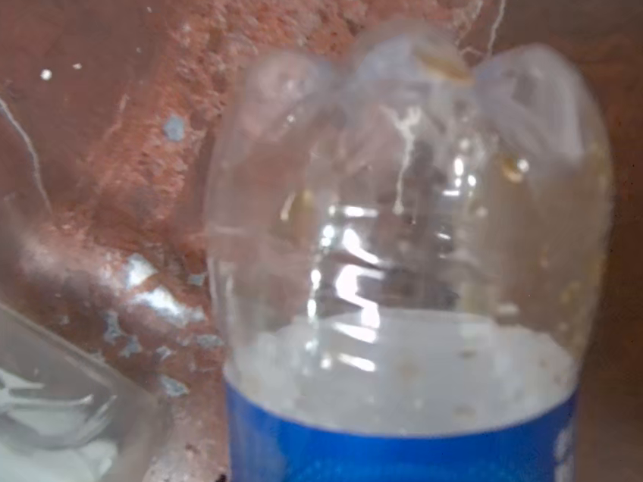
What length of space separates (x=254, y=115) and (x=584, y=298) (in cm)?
8.9

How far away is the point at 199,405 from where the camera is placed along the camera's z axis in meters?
0.122

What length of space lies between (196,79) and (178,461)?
80mm

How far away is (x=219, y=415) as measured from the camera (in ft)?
0.400

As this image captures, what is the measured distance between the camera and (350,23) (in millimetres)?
113

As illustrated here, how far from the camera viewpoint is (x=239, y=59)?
0.373 feet

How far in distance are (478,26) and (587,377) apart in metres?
0.085

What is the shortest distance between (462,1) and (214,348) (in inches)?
3.67

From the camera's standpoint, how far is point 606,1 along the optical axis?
113mm

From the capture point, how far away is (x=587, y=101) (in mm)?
115

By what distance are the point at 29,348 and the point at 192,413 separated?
3.7 cm

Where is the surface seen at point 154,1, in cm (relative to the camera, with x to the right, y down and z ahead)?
(-3.5, -4.8, 11.2)

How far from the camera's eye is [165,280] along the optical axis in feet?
0.389

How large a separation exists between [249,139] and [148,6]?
0.033 m

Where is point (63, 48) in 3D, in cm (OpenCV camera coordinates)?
(-5.3, -3.8, 11.3)

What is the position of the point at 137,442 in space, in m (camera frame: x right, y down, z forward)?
(-0.040, 0.042, 0.122)

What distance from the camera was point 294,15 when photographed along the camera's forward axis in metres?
0.113

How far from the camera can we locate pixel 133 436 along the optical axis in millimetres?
122
